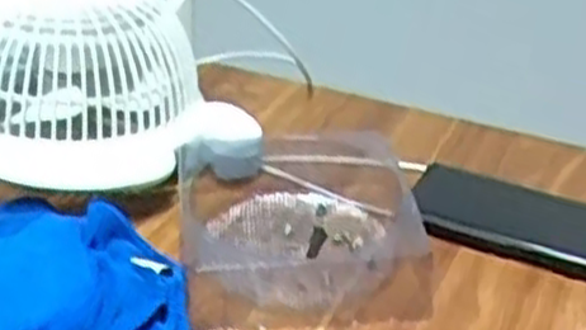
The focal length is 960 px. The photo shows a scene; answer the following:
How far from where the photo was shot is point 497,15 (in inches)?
28.37

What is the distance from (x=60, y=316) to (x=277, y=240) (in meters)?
0.20

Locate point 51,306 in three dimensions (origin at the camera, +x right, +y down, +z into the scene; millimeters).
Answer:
(-145, 85, 577)

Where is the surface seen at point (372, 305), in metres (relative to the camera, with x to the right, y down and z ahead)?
(0.052, 0.093, 0.637)

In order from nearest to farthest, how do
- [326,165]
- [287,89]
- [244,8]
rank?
[326,165] → [244,8] → [287,89]

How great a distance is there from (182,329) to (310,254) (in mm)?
135

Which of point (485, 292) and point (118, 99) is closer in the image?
point (485, 292)

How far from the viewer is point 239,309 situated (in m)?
0.65

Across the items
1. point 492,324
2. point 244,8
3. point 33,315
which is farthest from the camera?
point 244,8

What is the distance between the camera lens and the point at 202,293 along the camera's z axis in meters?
0.66

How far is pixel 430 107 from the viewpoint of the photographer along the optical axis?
3.114 ft

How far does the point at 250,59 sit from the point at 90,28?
272 millimetres

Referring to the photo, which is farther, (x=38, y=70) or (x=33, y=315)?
(x=38, y=70)

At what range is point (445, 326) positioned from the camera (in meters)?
0.64

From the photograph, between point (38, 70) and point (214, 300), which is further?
point (38, 70)

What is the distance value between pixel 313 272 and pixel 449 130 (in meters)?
0.30

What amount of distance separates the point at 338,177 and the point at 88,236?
23.7cm

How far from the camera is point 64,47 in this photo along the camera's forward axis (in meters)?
0.73

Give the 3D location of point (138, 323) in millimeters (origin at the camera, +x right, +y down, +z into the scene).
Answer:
(-94, 96, 588)

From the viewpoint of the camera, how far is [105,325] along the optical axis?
1.914ft

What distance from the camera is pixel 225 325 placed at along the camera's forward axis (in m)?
0.65

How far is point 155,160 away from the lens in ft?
2.47

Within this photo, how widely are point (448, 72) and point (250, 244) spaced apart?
26.7 centimetres
